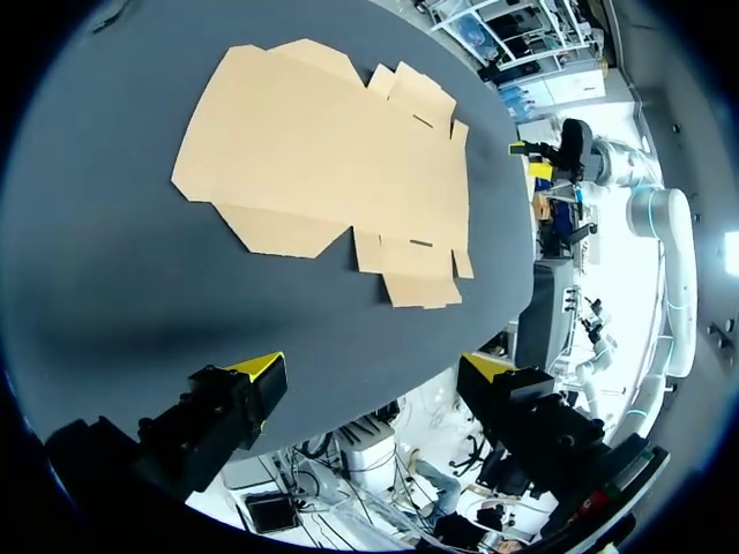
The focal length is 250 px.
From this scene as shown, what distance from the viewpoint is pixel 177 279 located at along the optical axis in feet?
0.478

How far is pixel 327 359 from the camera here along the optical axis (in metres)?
0.231

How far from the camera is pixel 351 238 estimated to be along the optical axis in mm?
245

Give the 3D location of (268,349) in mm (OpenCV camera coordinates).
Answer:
(-91, 68, 194)

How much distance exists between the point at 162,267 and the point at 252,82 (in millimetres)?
190

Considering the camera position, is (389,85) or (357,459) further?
(357,459)

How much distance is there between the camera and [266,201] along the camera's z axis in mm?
189

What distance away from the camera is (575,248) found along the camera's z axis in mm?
2892

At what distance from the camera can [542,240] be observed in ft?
10.417

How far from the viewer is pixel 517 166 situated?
1.945 ft

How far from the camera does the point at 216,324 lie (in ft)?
0.546

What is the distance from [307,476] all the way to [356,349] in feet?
3.291

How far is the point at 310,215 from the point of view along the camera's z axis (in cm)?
21.5

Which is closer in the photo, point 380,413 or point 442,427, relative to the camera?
point 380,413

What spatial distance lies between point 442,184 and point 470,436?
9.456 feet

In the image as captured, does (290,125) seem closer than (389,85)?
Yes

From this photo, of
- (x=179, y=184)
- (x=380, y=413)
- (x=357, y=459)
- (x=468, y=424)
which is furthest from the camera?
(x=468, y=424)

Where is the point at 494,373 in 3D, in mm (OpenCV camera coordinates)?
(45, 37, 76)

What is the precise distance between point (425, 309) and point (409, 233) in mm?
104

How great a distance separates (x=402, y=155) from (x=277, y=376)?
286 millimetres

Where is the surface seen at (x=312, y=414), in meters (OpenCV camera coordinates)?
(-0.063, 0.151, 0.220)

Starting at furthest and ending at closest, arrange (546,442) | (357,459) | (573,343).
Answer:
(573,343) → (357,459) → (546,442)

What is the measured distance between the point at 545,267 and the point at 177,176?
1.348 m
